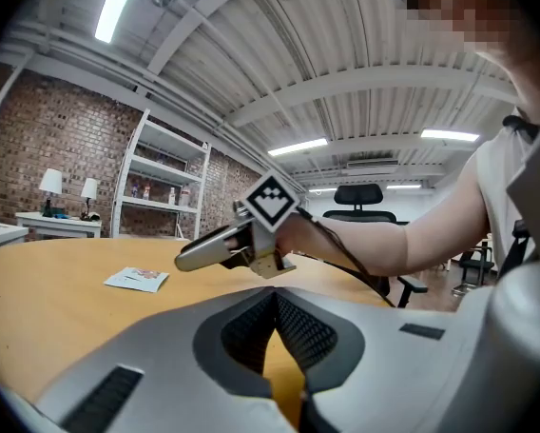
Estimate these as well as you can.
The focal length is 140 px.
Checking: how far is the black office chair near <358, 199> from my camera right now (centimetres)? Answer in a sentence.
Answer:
The z-distance from the camera to the black office chair near <358, 199> is 96.6cm.
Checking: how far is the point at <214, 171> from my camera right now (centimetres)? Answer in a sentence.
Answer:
The z-distance from the camera to the point at <214, 171> is 252.7cm.
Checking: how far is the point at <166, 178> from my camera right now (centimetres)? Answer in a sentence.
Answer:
The z-distance from the camera to the point at <166, 178> is 167.0cm.
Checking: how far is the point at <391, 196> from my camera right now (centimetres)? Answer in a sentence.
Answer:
The z-distance from the camera to the point at <391, 196> is 403.3cm.
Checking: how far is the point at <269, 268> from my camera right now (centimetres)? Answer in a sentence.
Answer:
The z-distance from the camera to the point at <269, 268> is 21.7cm.
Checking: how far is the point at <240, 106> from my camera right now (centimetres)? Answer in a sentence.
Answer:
The z-distance from the camera to the point at <240, 106> is 210.0cm.
